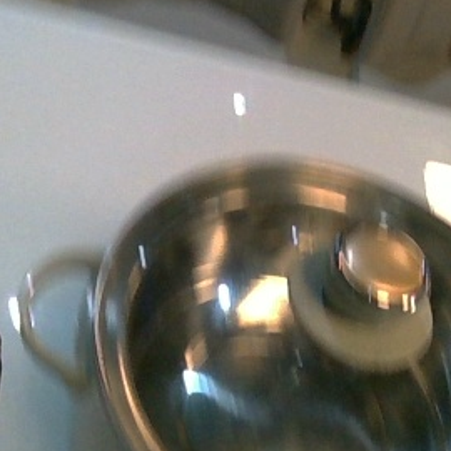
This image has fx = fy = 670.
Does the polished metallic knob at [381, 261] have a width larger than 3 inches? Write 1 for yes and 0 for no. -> 0
